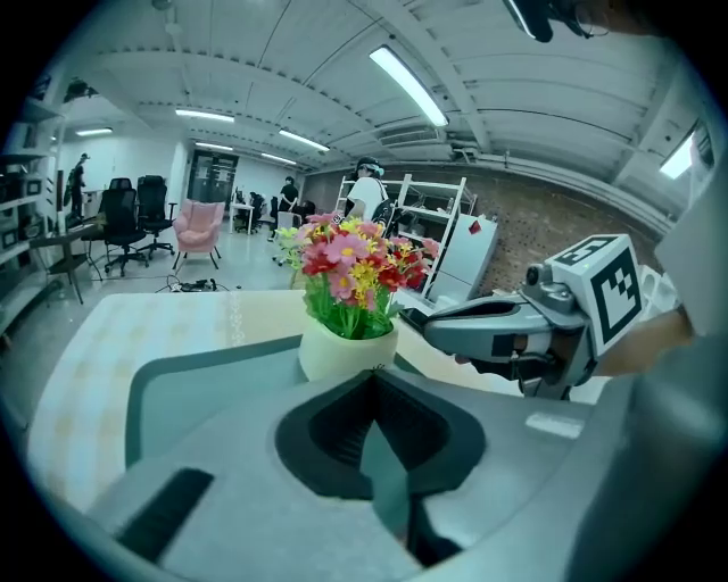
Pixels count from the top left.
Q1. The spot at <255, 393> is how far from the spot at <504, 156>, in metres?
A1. 3.192 metres

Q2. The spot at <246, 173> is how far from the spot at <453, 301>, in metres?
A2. 6.486 metres

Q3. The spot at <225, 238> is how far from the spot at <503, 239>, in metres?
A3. 5.339 metres

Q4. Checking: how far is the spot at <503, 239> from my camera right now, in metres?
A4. 2.199 metres

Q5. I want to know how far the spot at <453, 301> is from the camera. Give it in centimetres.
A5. 218.6 centimetres

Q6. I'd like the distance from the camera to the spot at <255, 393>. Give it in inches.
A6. 5.9 inches

